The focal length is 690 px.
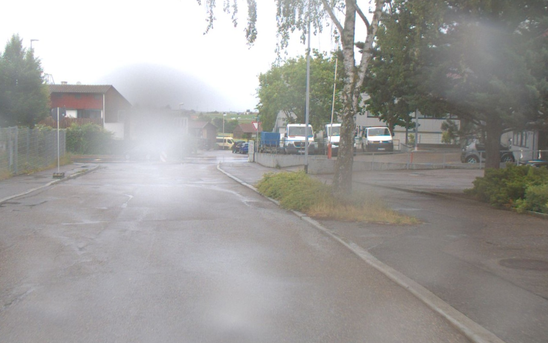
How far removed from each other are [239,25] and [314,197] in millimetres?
4483

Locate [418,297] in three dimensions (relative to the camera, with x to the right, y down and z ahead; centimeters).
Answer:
(149, 124, 727)

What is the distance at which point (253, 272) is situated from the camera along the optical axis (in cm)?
852

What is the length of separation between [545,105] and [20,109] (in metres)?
34.6

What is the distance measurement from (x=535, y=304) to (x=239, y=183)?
66.6 feet

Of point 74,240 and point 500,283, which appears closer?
point 500,283

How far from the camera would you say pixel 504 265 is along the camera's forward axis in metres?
8.82

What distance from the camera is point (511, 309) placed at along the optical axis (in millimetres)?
6570

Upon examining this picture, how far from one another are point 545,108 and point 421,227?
526 centimetres

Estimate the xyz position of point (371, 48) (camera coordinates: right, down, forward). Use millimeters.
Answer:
(2560, -3075, 18177)

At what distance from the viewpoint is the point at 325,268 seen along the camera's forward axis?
29.2 ft

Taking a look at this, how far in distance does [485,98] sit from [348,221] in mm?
4162

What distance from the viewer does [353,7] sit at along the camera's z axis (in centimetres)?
1576

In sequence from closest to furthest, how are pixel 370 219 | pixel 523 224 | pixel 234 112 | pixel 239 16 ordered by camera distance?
1. pixel 523 224
2. pixel 370 219
3. pixel 239 16
4. pixel 234 112

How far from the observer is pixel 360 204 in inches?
595

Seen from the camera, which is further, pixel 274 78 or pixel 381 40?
pixel 274 78

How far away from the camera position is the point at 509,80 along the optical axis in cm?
1542

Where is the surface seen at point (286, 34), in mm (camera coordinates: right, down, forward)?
(285, -3072, 16218)

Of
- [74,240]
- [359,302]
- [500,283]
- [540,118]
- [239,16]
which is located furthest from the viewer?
[239,16]

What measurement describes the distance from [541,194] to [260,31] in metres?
6.75

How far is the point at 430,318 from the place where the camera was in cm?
646

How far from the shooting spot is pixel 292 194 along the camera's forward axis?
59.0ft

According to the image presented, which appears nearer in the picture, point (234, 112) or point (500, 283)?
point (500, 283)
